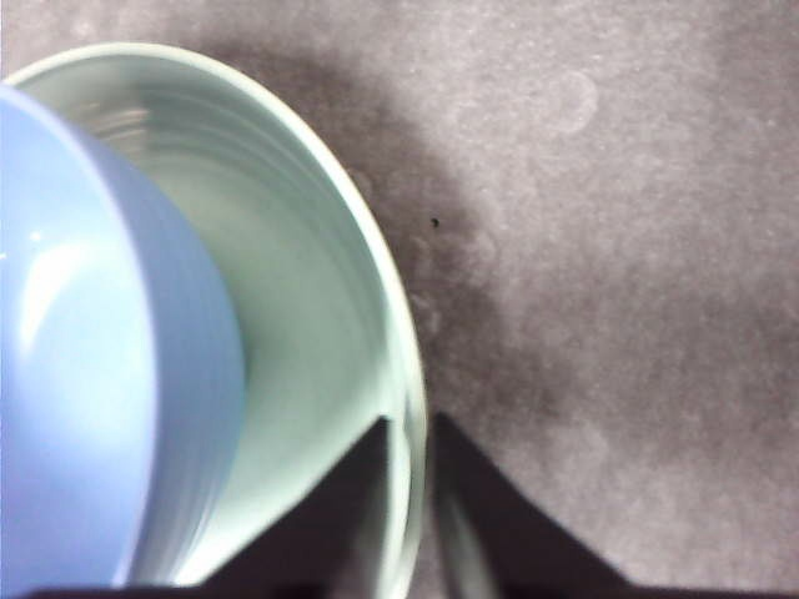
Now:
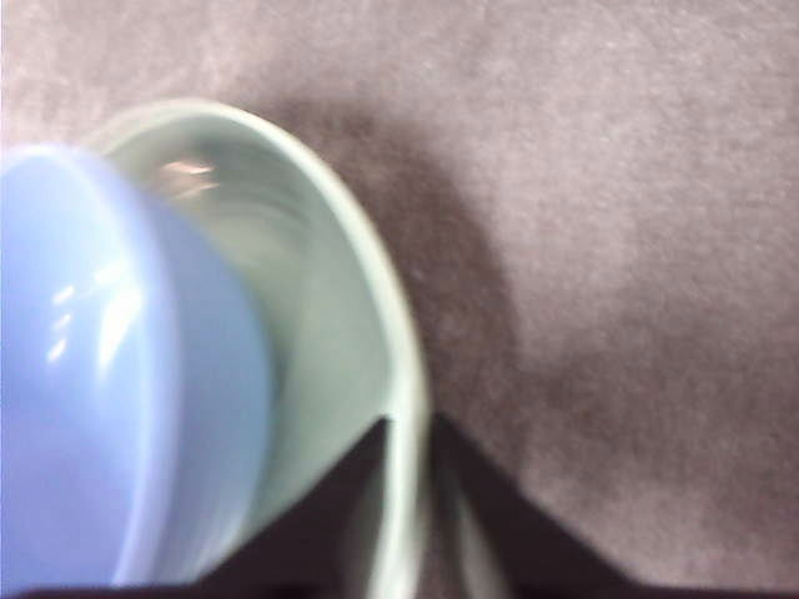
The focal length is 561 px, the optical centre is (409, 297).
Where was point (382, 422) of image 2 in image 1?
on the gripper
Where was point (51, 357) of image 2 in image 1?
out of view
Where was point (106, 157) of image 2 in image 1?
out of view
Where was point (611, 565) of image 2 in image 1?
on the gripper
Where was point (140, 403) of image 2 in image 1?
out of view
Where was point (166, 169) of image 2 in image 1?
out of view
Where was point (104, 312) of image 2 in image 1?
out of view
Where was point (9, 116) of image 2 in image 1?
out of view
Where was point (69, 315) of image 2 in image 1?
out of view
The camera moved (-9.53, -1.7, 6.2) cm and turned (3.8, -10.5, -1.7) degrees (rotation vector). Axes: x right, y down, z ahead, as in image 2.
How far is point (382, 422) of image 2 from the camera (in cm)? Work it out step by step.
Match in image 1: it moves with the camera, so can't triangulate
Estimated depth ≈ 11.6 cm
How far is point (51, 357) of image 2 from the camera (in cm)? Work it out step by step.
Match in image 1: out of view, so can't triangulate
Estimated depth ≈ 17.0 cm
